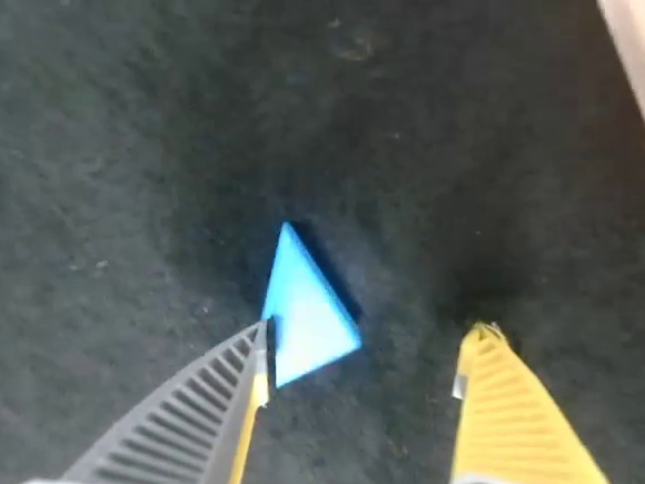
The width across the small light blue triangle at <306, 306> works out to 1.9 cm.
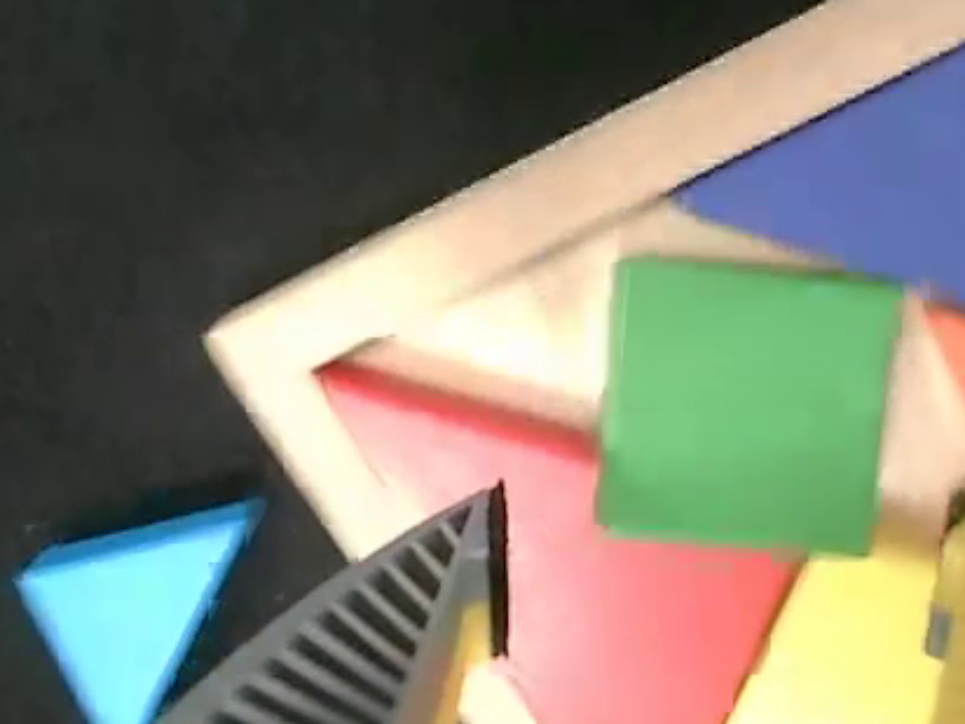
The width across the green square at <748, 401> works out to 3.4 cm.
